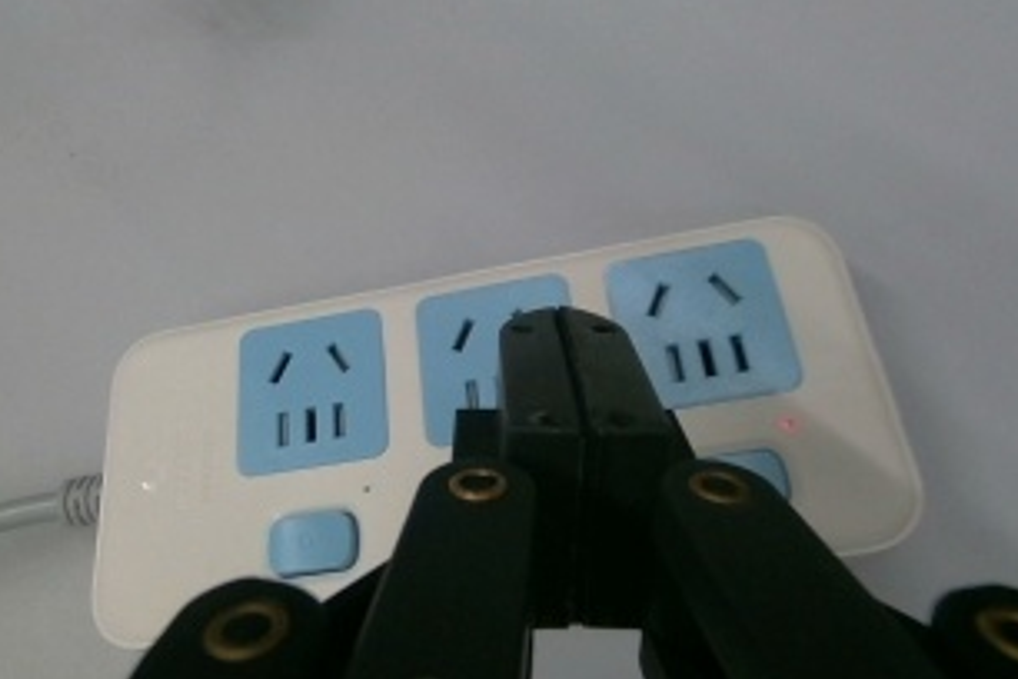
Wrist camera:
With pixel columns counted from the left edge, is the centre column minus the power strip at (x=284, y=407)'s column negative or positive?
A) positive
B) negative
A
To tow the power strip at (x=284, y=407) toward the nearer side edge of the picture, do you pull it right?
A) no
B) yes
A
